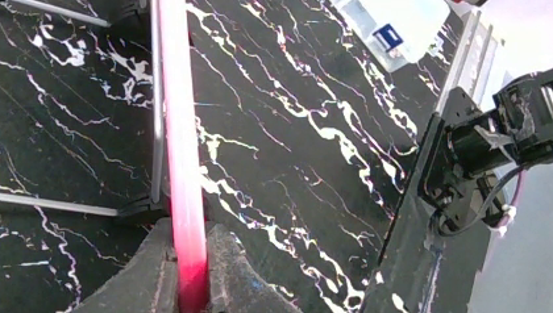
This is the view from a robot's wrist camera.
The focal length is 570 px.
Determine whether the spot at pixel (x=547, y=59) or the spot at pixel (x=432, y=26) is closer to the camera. the spot at pixel (x=432, y=26)
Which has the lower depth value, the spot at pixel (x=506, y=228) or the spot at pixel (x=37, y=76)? the spot at pixel (x=37, y=76)
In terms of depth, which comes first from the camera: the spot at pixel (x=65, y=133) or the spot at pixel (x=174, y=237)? the spot at pixel (x=174, y=237)
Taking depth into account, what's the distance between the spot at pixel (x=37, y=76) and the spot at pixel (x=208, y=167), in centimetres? 14.7 centimetres
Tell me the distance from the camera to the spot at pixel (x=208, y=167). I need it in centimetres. 44.9 centimetres
